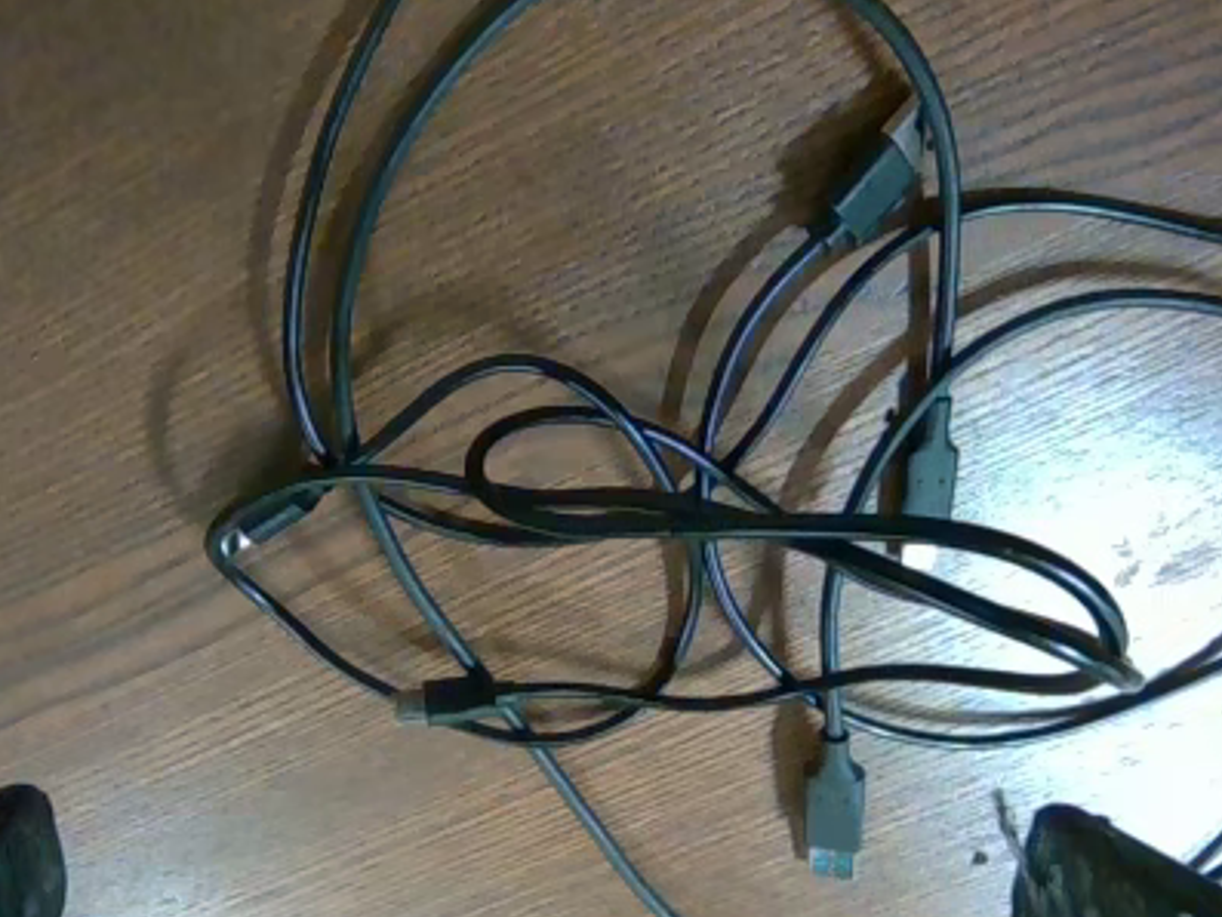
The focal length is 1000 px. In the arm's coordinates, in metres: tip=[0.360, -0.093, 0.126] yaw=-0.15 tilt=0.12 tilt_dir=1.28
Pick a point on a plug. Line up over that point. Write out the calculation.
Plug: at (835, 792)
Spot straight below the gripper: (541, 449)
Offset right in the image ≈ 0.071 m
Offset up in the image ≈ -0.084 m
Image right, in the arm's axes = (cos(yaw), sin(yaw)) = (cos(-0.15), sin(-0.15)) = (0.989, -0.149)
Image up, in the arm's axes = (-sin(yaw), cos(yaw)) = (0.149, 0.989)
Move = offset right × image right + offset up × image up = 0.071 × (0.989, -0.149) + (-0.084) × (0.149, 0.989) = (0.058, -0.094) m
Target = tip + move = (0.360, -0.093) + (0.058, -0.094) = (0.418, -0.187) m
Distance to move = √(0.058² + (-0.094)²) = 0.110 m
Lined up before the move (within 0.02 m)? 0.110 ≥ 0.02, so no
